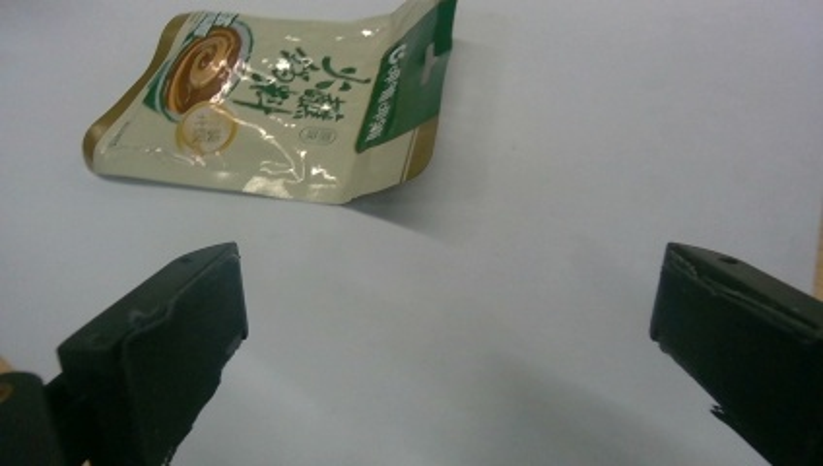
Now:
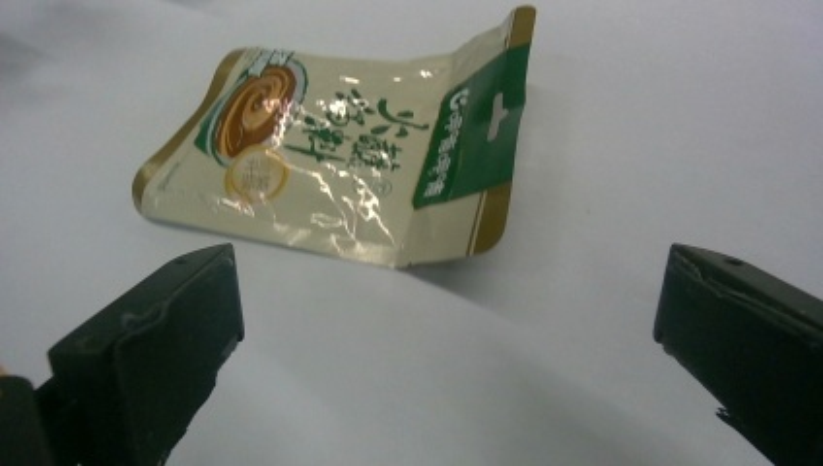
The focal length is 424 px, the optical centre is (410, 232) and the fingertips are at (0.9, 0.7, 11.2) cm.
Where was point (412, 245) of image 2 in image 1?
[355, 183]
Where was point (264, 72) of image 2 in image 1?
[210, 33]
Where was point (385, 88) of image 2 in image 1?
[328, 46]
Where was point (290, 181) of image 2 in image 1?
[239, 133]
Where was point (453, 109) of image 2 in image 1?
[392, 63]
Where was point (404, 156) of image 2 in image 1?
[348, 107]
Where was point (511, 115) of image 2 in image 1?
[440, 60]
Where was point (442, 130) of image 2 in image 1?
[382, 83]
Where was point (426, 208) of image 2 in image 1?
[367, 151]
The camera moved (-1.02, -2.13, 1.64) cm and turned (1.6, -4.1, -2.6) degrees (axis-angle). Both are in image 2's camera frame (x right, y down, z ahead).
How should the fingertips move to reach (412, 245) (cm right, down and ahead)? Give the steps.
Same point in image 1: (355, 183)
Lens distortion: small
Corrected for the turn = (355, 183) rotated by (-1.6, 4.1, 2.6) degrees = (388, 194)
Parallax in y = 194 − 245 = -51 px
Pixels from centre = 194 − 232 = -38 px
Depth = (focal length × move down − pixels from centre × move ahead) ÷ parallax = (424 × (-2.13) − (-38) × 1.64) ÷ (-51) = (-903.12 − (-62.32)) ÷ (-51) = -840.8 ÷ (-51) = 16.5 cm
Right of the camera = (x − centre x) × depth ÷ focal length = (412 − 410) × 16.5 ÷ 424 = 0.1 cm
Down from the camera = (y − centre y) × depth ÷ focal length = (245 − 232) × 16.5 ÷ 424 = 0.5 cm
From the fingertips = (right, down, depth) − fingertips = (0.1, 0.5, 16.5) − (0.9, 0.7, 11.2) = (-0.8, -0.2, 5.3) cm
Between the fingers? no
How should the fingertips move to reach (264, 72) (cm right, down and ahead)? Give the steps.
Same point in image 1: (210, 33)
Lens distortion: small
Corrected for the turn = (210, 33) rotated by (-1.6, 4.1, 2.6) degrees = (257, 45)
Parallax in y = 45 − 72 = -27 px
Pixels from centre = 45 − 232 = -187 px
Depth = (focal length × move down − pixels from centre × move ahead) ÷ parallax = (424 × (-2.13) − (-187) × 1.64) ÷ (-27) = (-903.12 − (-306.68)) ÷ (-27) = -596.44 ÷ (-27) = 22.1 cm
Right of the camera = (x − centre x) × depth ÷ focal length = (264 − 410) × 22.1 ÷ 424 = -7.6 cm
Down from the camera = (y − centre y) × depth ÷ focal length = (72 − 232) × 22.1 ÷ 424 = -8.3 cm
From the fingertips = (right, down, depth) − fingertips = (-7.6, -8.3, 22.1) − (0.9, 0.7, 11.2) = (-8.5, -9.0, 10.9) cm
Between the fingers? no
